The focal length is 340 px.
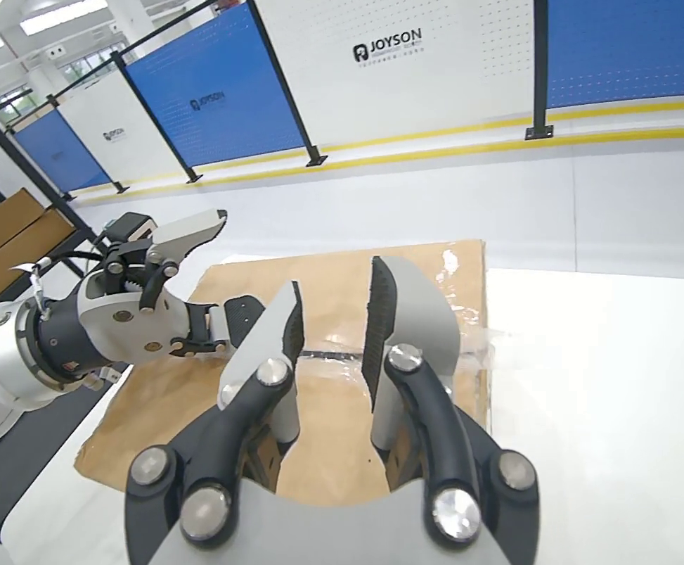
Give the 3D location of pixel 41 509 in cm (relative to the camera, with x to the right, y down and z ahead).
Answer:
(-40.7, 30.9, 45.2)

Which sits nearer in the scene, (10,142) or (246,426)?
(246,426)

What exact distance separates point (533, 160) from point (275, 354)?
194.8 centimetres

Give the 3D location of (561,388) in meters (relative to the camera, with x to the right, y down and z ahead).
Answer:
(0.220, 0.110, 0.340)

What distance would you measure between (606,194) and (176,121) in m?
2.907

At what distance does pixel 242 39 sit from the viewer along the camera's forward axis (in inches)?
79.57

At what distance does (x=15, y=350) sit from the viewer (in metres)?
0.214

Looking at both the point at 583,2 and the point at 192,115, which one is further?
the point at 192,115

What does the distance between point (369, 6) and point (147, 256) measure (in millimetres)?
2061

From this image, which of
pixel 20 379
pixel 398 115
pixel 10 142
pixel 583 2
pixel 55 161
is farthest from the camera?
pixel 55 161

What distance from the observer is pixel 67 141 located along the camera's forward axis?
10.530 feet

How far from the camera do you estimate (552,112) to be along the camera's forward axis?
71.10 inches

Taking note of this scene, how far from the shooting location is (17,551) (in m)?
0.422

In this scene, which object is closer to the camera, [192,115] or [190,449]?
[190,449]

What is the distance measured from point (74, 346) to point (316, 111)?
7.478ft

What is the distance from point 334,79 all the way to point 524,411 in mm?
2158

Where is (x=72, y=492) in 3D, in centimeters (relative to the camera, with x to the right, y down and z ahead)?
(-36.3, 28.3, 45.5)

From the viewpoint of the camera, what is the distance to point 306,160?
8.095 feet

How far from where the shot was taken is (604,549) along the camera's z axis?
0.250m

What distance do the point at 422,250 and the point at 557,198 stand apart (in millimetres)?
1429

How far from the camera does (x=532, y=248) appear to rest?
1274mm

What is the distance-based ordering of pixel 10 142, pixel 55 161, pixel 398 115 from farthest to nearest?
pixel 55 161, pixel 398 115, pixel 10 142

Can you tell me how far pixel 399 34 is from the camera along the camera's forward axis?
5.700 ft
